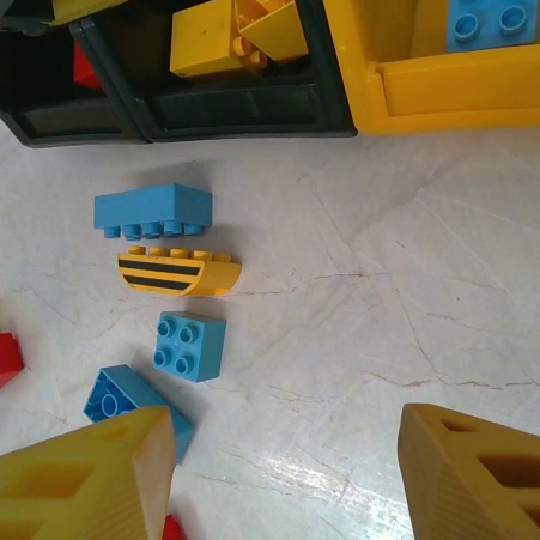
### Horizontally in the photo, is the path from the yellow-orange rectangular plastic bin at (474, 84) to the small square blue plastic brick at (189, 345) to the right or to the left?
left

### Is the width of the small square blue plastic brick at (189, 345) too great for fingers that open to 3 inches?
no

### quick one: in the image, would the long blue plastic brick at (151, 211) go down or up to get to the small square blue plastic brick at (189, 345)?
down

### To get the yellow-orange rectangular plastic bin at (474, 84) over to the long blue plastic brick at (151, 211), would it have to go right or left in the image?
left

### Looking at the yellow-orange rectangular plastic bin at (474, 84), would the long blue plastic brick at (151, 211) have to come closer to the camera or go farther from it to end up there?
closer

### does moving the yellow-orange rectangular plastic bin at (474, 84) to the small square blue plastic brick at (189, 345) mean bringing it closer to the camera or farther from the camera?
farther

